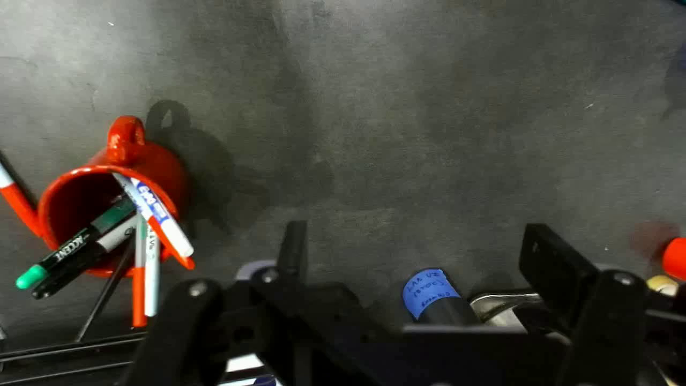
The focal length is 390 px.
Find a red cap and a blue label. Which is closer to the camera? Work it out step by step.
Red cap: pixel (670, 260), depth ≈ 49.3 cm
Blue label: pixel (427, 287), depth ≈ 42.6 cm
Compare the depths: 42.6 < 49.3
Answer: blue label
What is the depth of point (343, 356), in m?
0.080
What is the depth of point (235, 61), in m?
0.323
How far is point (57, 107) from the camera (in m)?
0.314
